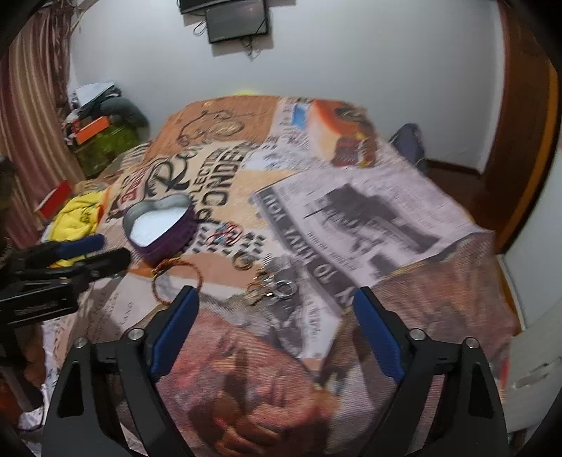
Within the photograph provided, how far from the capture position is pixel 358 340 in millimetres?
134

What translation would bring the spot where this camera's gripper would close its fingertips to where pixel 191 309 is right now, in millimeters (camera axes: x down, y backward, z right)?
(2, 30, -43)

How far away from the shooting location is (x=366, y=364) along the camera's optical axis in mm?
118

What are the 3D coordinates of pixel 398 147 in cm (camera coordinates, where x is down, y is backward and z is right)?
(-57.3, -120.0, 83.7)

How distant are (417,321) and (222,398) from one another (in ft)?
0.511

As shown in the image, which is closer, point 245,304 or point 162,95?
point 245,304

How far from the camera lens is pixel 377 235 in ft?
0.643

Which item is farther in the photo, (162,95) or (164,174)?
(162,95)

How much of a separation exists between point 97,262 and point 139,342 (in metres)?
0.095

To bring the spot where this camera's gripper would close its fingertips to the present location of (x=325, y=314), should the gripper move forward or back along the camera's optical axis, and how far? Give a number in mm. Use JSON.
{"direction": "forward", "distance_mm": 36}

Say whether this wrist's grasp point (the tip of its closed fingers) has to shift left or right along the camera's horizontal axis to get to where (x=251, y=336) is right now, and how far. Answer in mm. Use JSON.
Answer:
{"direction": "left", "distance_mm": 21}

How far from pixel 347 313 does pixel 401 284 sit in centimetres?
4.9

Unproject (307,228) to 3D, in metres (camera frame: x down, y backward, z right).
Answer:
(-0.005, -0.266, 0.041)

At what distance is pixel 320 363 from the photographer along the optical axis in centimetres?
14.4

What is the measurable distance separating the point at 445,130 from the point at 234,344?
194.4 centimetres

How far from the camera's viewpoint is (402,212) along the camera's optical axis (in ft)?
0.727

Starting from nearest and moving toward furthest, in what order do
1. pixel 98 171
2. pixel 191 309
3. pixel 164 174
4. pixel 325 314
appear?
pixel 191 309 → pixel 325 314 → pixel 164 174 → pixel 98 171

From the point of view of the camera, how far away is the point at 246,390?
0.427 ft

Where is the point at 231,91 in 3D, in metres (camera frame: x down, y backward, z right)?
(-0.991, -1.270, -0.297)

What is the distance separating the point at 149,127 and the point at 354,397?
2.037m

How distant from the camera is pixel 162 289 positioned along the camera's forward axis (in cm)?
20.5

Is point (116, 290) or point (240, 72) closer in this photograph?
point (116, 290)

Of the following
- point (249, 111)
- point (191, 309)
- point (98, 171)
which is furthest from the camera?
point (98, 171)

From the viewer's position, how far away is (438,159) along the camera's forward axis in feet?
4.483

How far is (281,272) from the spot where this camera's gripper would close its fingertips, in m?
0.097

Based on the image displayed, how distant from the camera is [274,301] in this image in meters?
0.200

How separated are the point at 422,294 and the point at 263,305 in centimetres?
14.3
